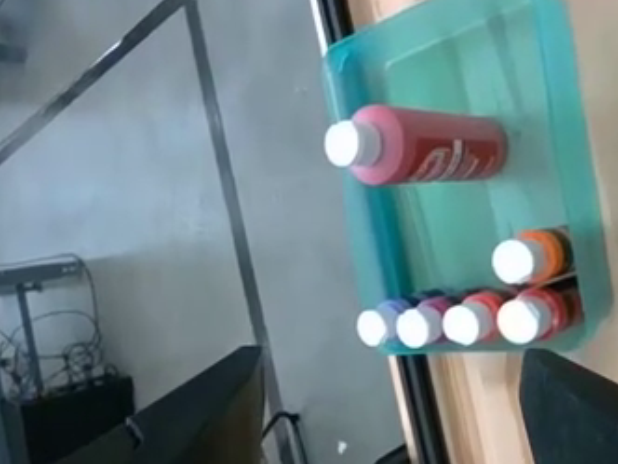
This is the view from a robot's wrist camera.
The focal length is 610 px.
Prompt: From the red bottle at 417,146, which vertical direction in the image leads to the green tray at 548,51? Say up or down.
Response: Up

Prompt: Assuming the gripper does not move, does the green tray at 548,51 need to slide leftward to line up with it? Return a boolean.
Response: True

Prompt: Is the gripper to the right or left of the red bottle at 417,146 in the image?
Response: Left

